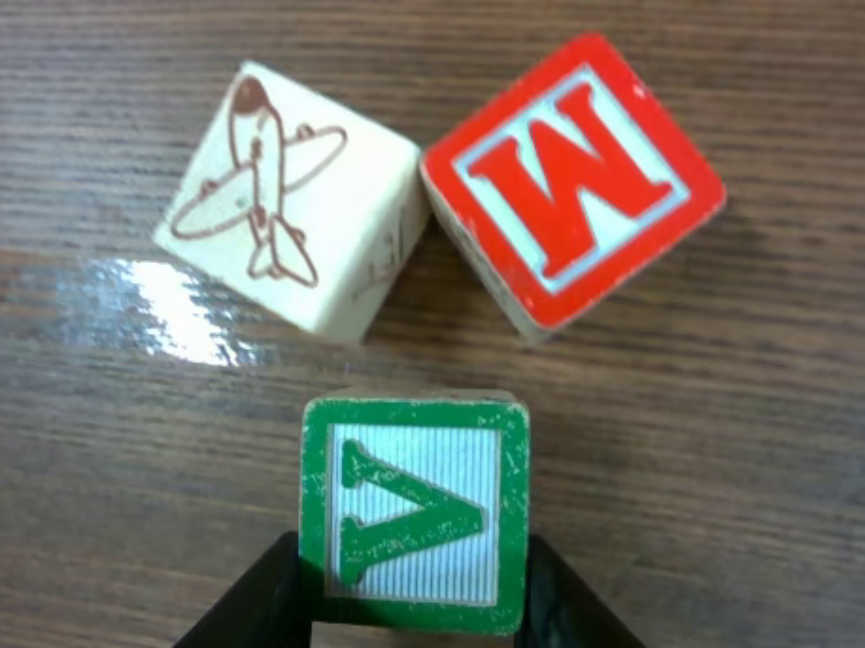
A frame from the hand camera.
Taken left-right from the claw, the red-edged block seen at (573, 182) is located 0.02 m right.
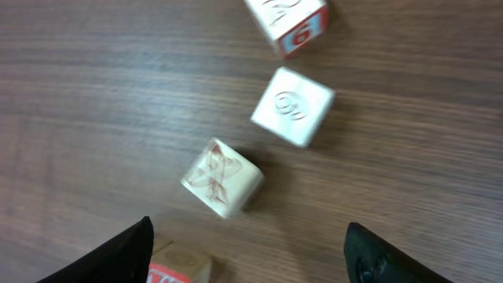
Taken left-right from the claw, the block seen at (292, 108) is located 0.02 m right.
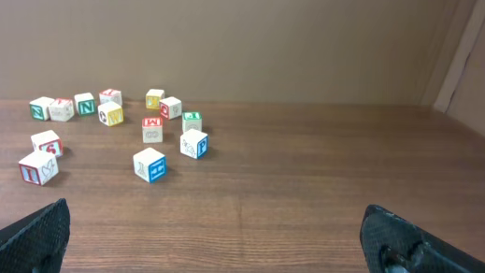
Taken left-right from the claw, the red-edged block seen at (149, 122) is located 0.11 m left.
